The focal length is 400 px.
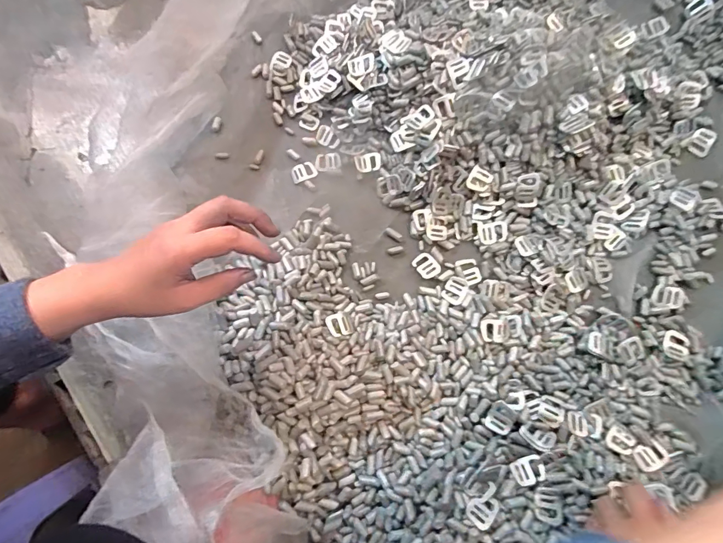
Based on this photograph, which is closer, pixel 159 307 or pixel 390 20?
pixel 159 307

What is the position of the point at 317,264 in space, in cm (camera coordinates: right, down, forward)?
(-5.3, -0.8, 48.2)

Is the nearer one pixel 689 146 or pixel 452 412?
pixel 452 412

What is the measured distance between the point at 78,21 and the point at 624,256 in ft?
2.632

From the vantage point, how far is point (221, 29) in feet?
1.548

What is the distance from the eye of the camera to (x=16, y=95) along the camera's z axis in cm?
54.7

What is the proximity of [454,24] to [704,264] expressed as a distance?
42.7 centimetres

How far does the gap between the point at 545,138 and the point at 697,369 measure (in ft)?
1.028

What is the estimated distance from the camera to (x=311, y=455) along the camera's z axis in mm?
419

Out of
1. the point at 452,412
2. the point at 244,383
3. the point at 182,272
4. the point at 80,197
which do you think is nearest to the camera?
the point at 182,272

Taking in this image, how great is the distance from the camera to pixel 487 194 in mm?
498

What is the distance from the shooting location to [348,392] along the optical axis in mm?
423

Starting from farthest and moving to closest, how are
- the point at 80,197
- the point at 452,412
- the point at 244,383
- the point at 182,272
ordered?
the point at 80,197 → the point at 452,412 → the point at 244,383 → the point at 182,272

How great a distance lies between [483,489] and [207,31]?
0.596 m

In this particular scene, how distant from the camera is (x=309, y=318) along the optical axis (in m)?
0.463

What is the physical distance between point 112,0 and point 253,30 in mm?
212

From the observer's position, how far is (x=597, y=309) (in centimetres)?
49.1

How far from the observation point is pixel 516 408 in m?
0.454

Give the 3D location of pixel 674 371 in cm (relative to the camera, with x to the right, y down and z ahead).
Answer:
(35.6, 11.5, 46.8)

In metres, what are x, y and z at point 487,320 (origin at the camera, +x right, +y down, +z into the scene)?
(0.145, 0.057, 0.470)

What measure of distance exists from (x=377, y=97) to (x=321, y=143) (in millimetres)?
94

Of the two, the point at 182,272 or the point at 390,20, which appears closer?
the point at 182,272

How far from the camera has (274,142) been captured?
54.8 cm
